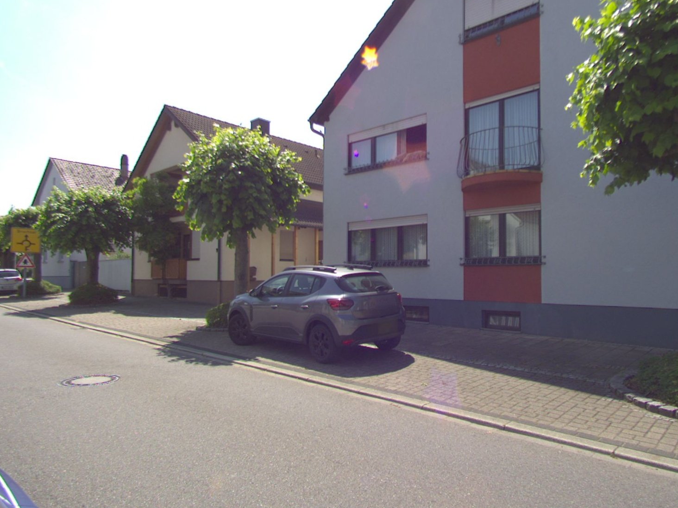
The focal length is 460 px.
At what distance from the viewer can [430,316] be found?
1178 cm

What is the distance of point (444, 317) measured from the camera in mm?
11530

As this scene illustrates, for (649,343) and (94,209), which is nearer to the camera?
(649,343)

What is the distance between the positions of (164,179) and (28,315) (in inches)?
307

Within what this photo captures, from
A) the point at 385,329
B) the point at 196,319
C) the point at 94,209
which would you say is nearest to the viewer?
the point at 385,329

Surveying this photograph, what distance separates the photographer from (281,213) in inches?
533

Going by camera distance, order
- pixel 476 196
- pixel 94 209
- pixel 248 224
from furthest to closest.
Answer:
pixel 94 209
pixel 248 224
pixel 476 196

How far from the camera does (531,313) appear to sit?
996cm

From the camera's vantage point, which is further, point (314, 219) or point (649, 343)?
point (314, 219)

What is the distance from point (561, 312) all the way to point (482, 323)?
190 centimetres

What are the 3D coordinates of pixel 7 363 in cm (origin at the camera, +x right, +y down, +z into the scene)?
(-556, 181, 820)

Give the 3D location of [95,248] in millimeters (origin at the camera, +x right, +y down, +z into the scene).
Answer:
(-10199, -209, 20240)

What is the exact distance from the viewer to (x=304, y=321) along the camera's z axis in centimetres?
787

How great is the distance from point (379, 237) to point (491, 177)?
14.6ft

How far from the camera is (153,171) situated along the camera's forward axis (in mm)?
24182

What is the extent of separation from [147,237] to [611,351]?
62.2 feet

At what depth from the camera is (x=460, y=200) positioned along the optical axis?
11.3 m

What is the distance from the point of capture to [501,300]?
10446 millimetres

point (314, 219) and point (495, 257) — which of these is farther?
point (314, 219)

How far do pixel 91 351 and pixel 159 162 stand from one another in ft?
51.7

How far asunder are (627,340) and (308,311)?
6.22 metres

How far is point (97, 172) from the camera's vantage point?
3871 centimetres

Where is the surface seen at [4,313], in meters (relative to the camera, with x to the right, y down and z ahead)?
(-13.63, 2.40, 19.94)
